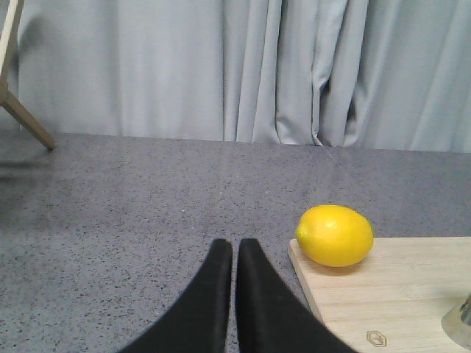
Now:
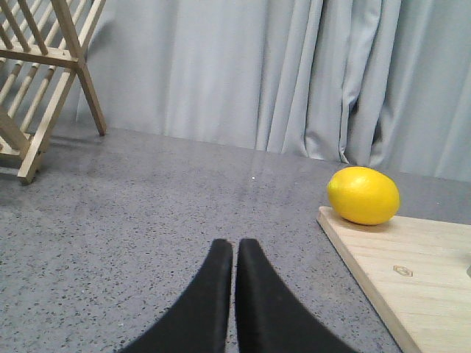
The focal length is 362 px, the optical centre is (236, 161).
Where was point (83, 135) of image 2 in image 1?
[28, 154]
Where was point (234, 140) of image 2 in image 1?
[200, 133]
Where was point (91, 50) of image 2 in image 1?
[21, 51]
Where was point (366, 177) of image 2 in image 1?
[337, 221]
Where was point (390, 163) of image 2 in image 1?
[365, 141]
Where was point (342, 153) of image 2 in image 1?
[315, 136]
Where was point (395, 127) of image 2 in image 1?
[370, 105]
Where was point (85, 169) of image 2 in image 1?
[29, 217]
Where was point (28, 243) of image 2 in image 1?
out of view
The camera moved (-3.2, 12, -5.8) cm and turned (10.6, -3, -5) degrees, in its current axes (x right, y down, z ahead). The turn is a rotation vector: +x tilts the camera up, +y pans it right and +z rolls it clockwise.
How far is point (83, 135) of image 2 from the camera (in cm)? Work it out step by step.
Same point in image 1: (28, 154)
Lens distortion: small
Without the rotation = (28, 154) rotated by (-10.6, 3, 5) degrees = (49, 204)
Parallax in y = 204 − 135 = 69 px
Pixels from centre = 204 − 161 = 43 px
Depth = (focal length × move down − pixels from centre × move ahead) ÷ parallax = (362 × 12 − 43 × (-5.8)) ÷ 69 = (4344 − (-249.4)) ÷ 69 = 4593.4 ÷ 69 = 66.6 cm
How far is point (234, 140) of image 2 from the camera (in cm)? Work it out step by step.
Same point in image 1: (200, 133)
Lens distortion: small
Without the rotation = (200, 133) rotated by (-10.6, 3, 5) degrees = (219, 198)
Parallax in y = 198 − 140 = 58 px
Pixels from centre = 198 − 161 = 37 px
Depth = (focal length × move down − pixels from centre × move ahead) ÷ parallax = (362 × 12 − 37 × (-5.8)) ÷ 58 = (4344 − (-214.6)) ÷ 58 = 4558.6 ÷ 58 = 78.6 cm
